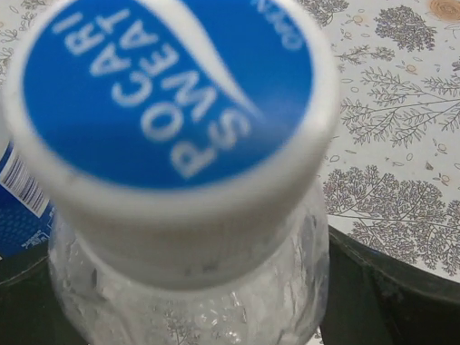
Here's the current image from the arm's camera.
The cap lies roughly 9.4 centimeters from the fingertips.
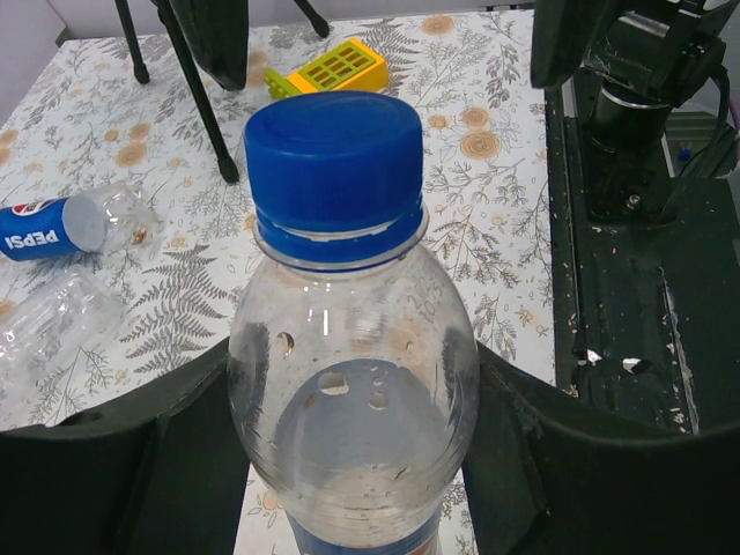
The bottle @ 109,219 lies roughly 39.8 centimeters from the fingertips.
